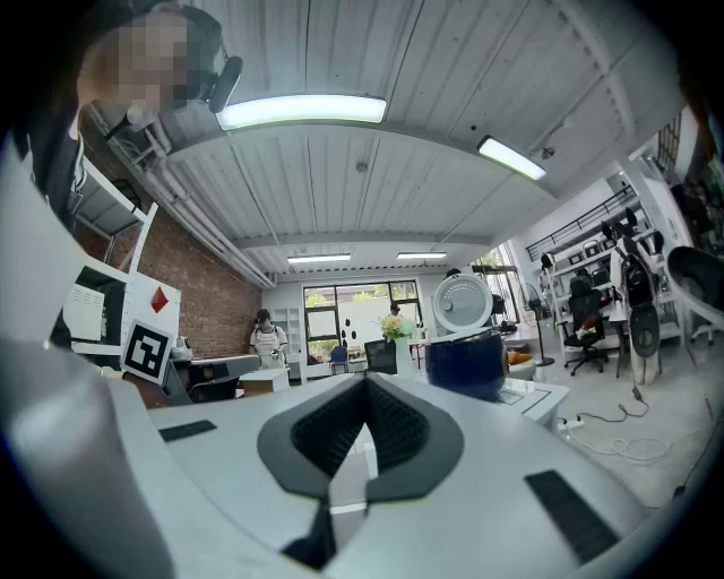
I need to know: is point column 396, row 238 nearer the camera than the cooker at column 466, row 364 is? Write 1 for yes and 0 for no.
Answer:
0
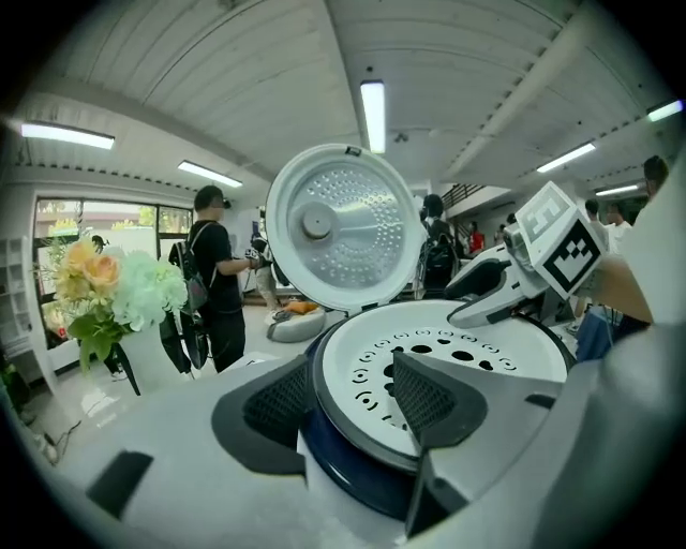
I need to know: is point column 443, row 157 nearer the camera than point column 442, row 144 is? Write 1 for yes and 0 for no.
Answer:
0
